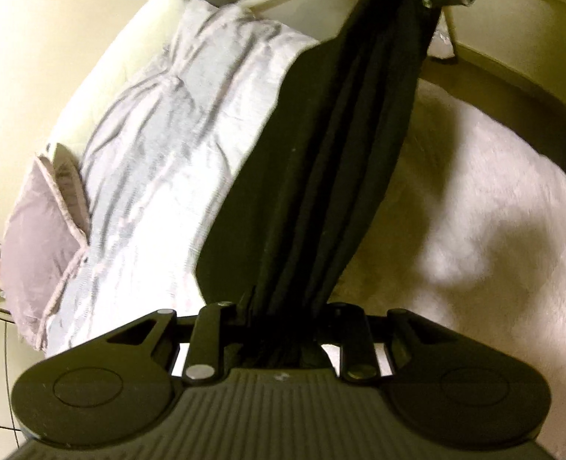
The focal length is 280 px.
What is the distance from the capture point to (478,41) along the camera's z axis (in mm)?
630

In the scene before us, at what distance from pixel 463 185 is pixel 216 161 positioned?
0.352 metres

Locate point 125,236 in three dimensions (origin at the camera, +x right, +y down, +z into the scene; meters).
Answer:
(-0.344, 0.014, 0.537)

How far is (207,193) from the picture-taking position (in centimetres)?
41.9

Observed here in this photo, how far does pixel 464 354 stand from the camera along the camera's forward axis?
0.060 metres

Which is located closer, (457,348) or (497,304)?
(457,348)

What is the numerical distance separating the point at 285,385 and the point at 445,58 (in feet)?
4.011

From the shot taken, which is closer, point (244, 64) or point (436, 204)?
point (436, 204)

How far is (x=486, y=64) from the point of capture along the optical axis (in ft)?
2.293

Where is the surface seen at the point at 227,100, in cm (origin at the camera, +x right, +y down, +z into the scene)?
(-10.5, -24.5, 47.6)

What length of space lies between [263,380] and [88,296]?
75.5 centimetres

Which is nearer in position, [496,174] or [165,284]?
[496,174]

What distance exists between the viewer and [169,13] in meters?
0.721

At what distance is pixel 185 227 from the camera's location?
0.426 metres

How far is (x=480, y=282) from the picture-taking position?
0.184 m

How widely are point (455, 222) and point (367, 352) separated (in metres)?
0.195

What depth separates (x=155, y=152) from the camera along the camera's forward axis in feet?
1.857
